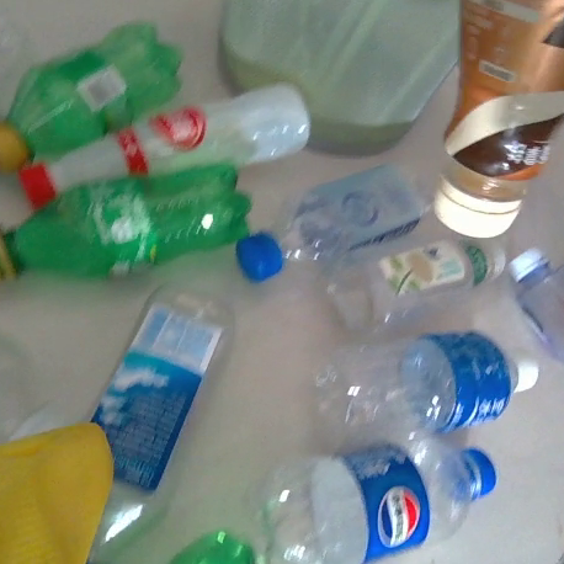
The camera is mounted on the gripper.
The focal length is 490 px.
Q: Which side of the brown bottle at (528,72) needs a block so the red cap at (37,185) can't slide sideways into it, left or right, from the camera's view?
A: left
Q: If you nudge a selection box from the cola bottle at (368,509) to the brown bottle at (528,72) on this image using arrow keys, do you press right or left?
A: right
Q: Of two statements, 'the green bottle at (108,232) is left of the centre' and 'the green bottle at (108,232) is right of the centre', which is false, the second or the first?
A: the second
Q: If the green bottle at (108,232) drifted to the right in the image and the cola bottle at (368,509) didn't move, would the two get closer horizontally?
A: yes
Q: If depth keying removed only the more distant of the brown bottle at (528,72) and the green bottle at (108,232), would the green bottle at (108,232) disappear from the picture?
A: yes
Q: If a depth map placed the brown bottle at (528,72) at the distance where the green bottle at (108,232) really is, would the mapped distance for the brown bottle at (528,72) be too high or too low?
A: too high
